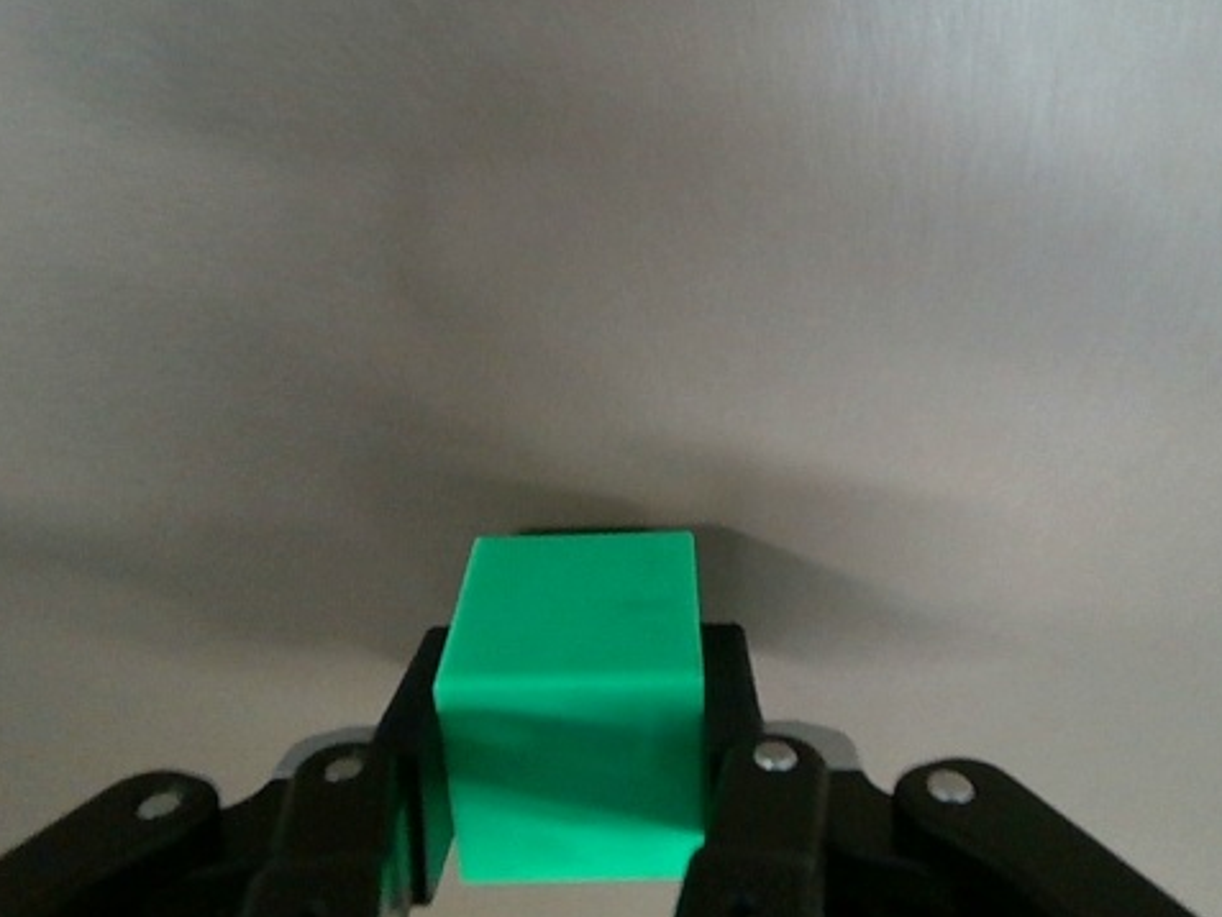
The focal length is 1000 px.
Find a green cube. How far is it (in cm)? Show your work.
Pixel: (575, 710)
Opposite edges: (437, 712), (703, 705)
Span in pixels = sqrt((703 - 437)^2 + (712 - 705)^2) = 266 px
Actual span ≈ 3.4 cm
Distance = focal length * actual span / span in pixels = 1000 * 3.4 / 266 = 12.8 cm
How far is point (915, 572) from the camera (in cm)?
16.0
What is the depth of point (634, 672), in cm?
12.7
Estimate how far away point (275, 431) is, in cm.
15.4
